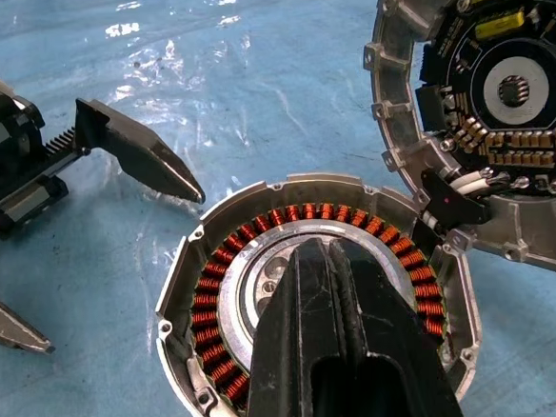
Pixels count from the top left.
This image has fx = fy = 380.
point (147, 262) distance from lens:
16.5 centimeters
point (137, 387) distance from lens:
13.0 centimeters
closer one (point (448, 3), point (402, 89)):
point (448, 3)
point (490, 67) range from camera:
9.3 centimeters
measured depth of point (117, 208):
18.8 centimeters
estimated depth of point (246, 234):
13.3 centimeters
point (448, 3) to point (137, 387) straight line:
15.0 centimeters
